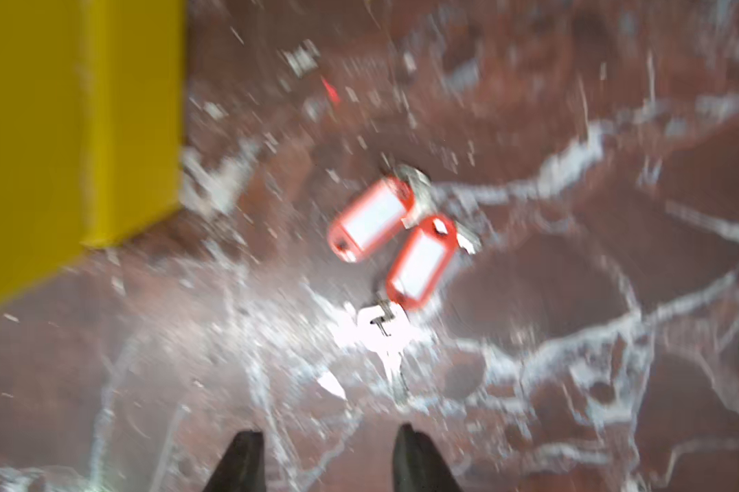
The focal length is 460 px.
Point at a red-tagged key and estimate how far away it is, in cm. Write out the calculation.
Position in the image: (436, 239)
Opposite edges: (389, 297), (458, 226)
Apparent size = sqrt((458 - 389)^2 + (297 - 226)^2) = 99 px
Actual size ≈ 4.9 cm
Distance = focal length * actual size / apparent size = 460 * 4.9 / 99 = 22.8 cm
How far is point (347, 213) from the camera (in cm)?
23.1
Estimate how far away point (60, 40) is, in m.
0.143
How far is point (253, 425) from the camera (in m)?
0.265
